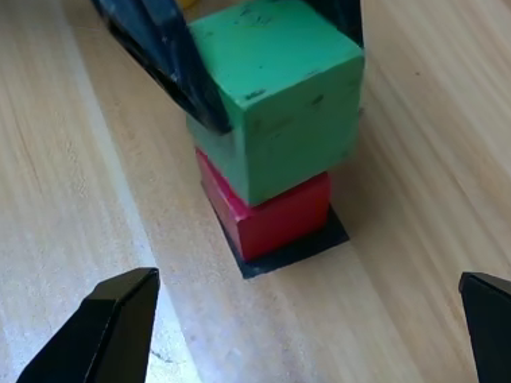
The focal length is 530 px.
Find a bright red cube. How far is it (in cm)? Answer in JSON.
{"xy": [275, 217], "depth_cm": 20.8}
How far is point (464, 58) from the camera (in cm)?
26.5
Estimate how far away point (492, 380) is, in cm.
11.2
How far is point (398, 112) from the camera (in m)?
0.26
